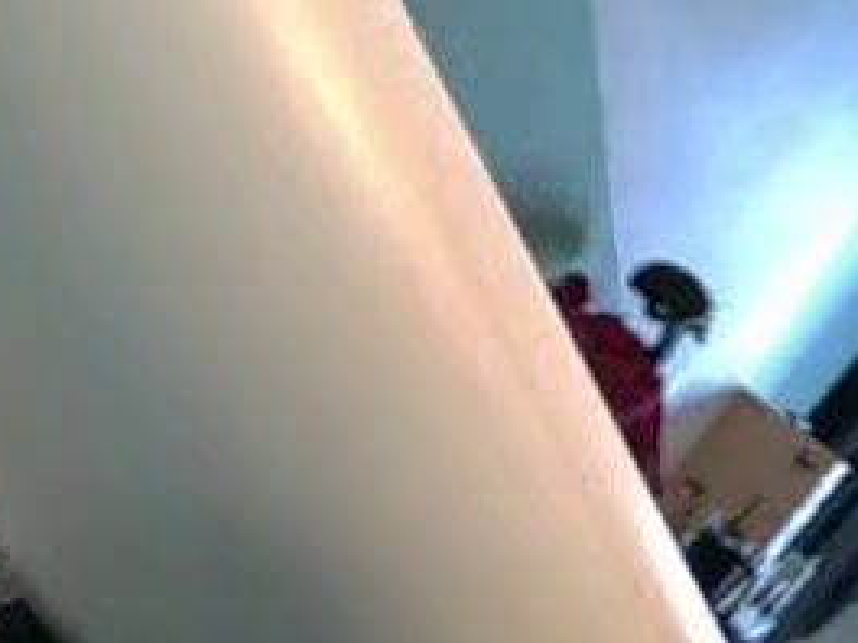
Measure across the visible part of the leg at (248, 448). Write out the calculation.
Actual size ≈ 3.3 cm
Edges: (37, 595), (526, 257)
Apparent size = √((526 − 37)² + (595 − 257)²) = 594 px
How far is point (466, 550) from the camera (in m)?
0.07
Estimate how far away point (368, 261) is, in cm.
6.2
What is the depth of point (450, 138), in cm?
6.9
